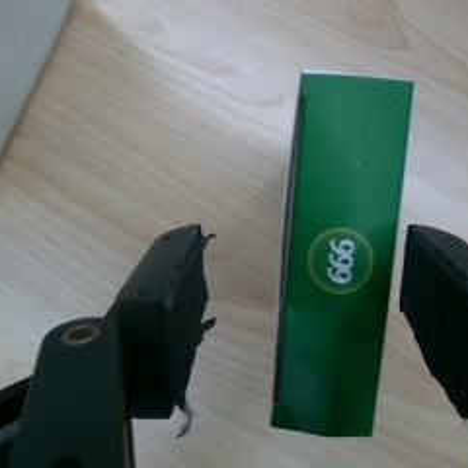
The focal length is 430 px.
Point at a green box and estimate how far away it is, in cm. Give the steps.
Pixel: (355, 108)
Edges: (317, 434), (357, 76)
Apparent size = √((357 − 317)² + (434 − 76)²) = 360 px
Real size ≈ 9.2 cm
Distance = focal length × real size / apparent size = 430 × 9.2 / 360 = 11.0 cm
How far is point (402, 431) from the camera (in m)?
0.254
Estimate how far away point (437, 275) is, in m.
0.085
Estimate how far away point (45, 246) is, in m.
0.253
